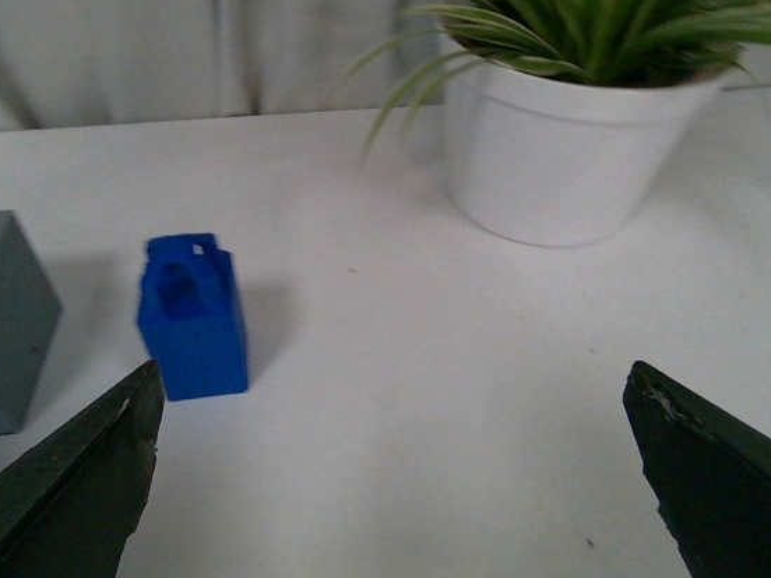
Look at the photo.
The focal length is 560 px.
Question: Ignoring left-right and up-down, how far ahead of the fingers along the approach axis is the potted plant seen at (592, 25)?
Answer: about 28.3 centimetres

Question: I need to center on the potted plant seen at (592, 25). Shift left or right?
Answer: right

